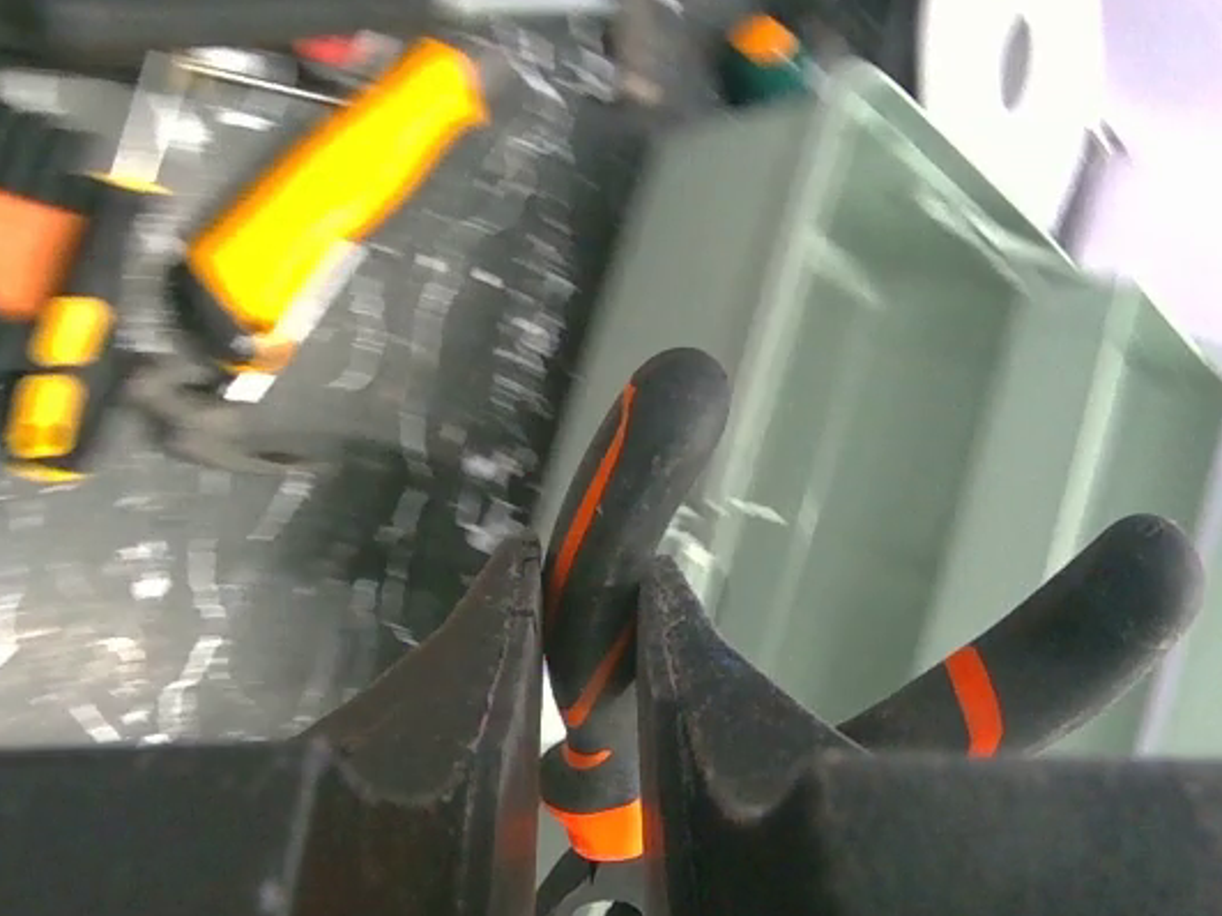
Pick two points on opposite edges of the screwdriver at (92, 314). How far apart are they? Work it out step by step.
Physical span ≈ 12.4 cm
Endpoints: (30, 476), (186, 70)
Span in pixels = √((186 - 30)² + (476 - 70)²) = 435 px
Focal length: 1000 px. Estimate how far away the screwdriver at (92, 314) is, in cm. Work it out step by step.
Distance = focal length × physical span / span in pixels = 1000 × 12.4 / 435 = 28.5 cm
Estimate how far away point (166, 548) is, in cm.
31.2
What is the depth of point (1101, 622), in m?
0.130
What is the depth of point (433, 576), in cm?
39.1
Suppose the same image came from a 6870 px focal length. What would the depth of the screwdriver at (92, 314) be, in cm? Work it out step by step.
Distance = focal length × physical span / span in pixels = 6870 × 12.4 / 435 = 195.8 cm
